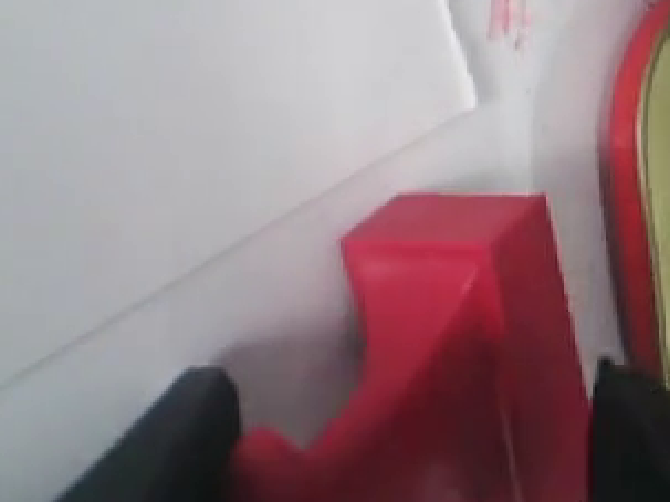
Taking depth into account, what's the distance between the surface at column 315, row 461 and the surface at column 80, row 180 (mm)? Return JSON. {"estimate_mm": 37}
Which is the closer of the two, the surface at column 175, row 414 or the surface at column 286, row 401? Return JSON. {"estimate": "surface at column 175, row 414"}
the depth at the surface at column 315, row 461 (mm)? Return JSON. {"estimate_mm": 110}
